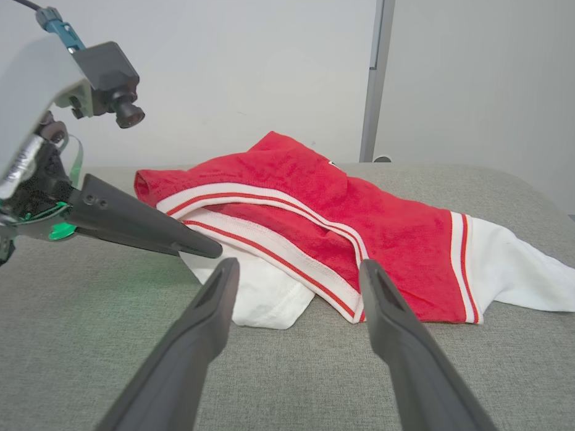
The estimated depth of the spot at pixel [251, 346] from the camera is 0.22 meters.
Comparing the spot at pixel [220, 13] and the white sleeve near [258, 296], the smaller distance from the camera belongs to the white sleeve near [258, 296].
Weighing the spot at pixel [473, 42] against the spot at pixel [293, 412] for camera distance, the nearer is the spot at pixel [293, 412].
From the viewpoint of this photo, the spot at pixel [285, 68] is 0.56 meters away.
